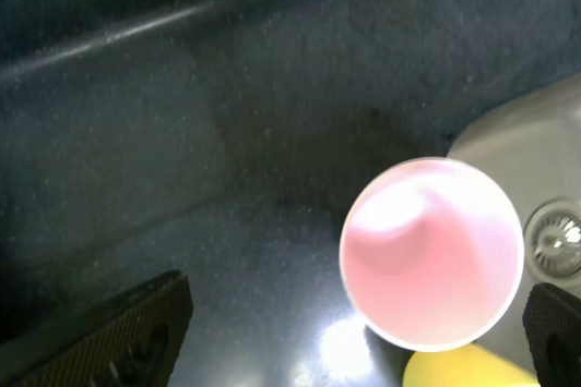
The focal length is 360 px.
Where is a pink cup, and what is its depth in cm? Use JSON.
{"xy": [438, 304], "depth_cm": 17.0}
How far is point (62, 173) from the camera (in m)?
0.21
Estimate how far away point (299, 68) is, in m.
0.24
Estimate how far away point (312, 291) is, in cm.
22.5
